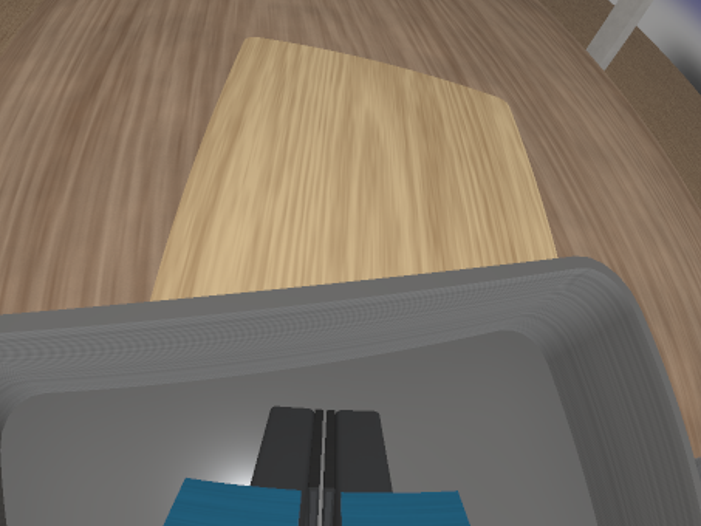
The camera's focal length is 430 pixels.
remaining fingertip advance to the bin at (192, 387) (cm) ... 4.7
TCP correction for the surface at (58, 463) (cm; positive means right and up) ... [-9.8, -3.4]
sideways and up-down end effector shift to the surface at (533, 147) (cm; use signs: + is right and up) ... [15.1, 8.8]
